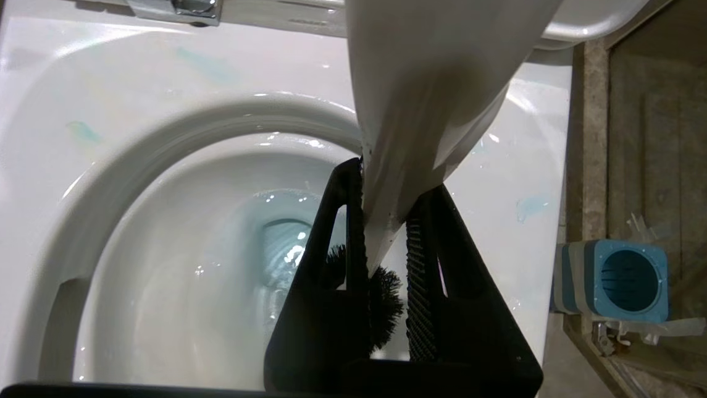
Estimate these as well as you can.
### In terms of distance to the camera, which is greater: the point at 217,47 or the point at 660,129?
point at 660,129

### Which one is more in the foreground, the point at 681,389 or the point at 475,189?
point at 475,189

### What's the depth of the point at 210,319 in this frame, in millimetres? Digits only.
380

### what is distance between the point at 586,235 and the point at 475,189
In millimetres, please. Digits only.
482

